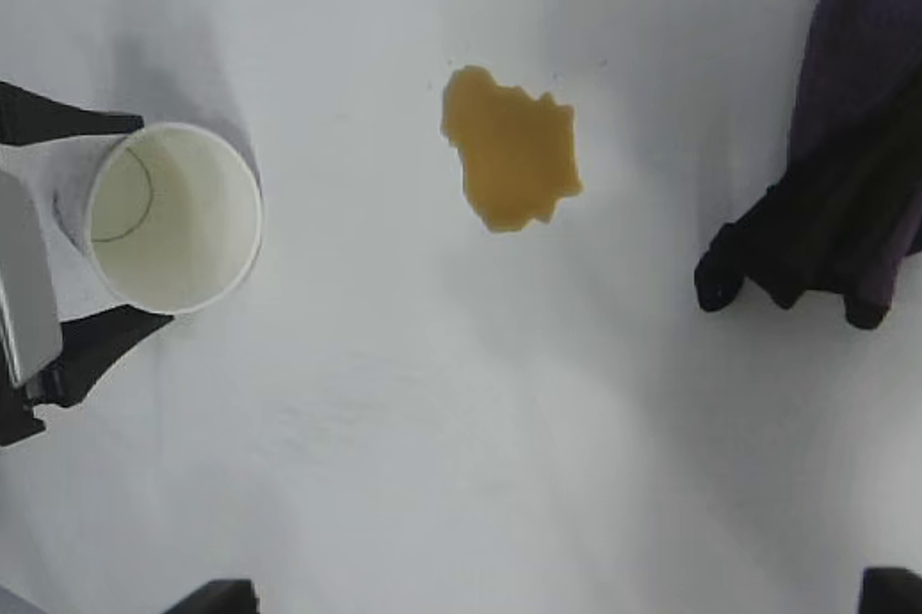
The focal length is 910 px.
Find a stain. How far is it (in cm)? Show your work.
Pixel: (513, 137)
Endpoints: (505, 88), (518, 229)
Size in pixels = sqrt((518 - 505)^2 + (229 - 88)^2) = 142 px
Physical size: about 5.3 cm
Depth = focal length * physical size / size in pixels = 910 * 5.3 / 142 = 34.0 cm
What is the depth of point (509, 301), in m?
0.357
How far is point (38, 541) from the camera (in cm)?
62.6
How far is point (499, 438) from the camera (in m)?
0.370
